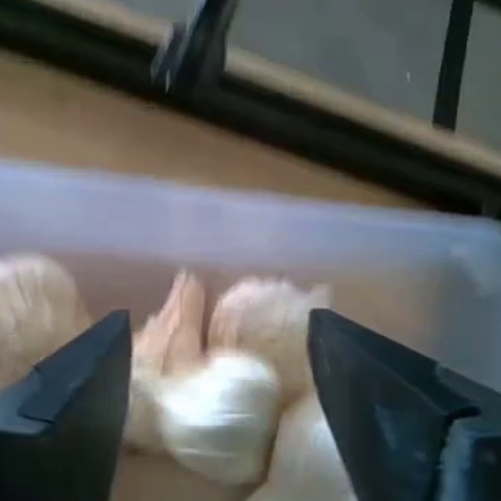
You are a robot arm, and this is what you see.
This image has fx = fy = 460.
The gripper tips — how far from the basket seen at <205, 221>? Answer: 4.4 centimeters
